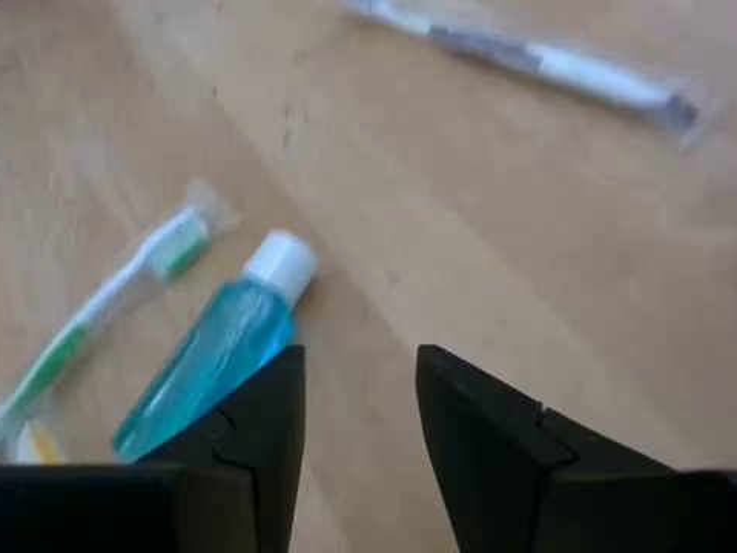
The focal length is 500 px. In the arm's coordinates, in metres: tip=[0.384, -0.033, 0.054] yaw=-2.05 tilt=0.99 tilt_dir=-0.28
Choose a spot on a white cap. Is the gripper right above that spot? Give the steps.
White cap: at (281, 266)
Going straight down, the gripper lands at: (398, 436)
Error right in the image ≈ -0.032 m
Error up in the image ≈ 0.055 m
Image right, in the arm's axes = (cos(yaw), sin(yaw)) = (cos(-2.05), sin(-2.05)) = (-0.461, -0.887)
Image up, in the arm's axes = (-sin(yaw), cos(yaw)) = (0.887, -0.461)
Move = error right · image right + error up · image up = -0.032 · (-0.461, -0.887) + 0.055 · (0.887, -0.461) = (0.064, 0.003) m
New position = tip + move = (0.384, -0.033) + (0.064, 0.003) = (0.448, -0.030) m
Length of the move = √(0.064² + 0.003²) = 0.064 m
Lined up (within 0.02 m)? 0.064 ≥ 0.02, so no
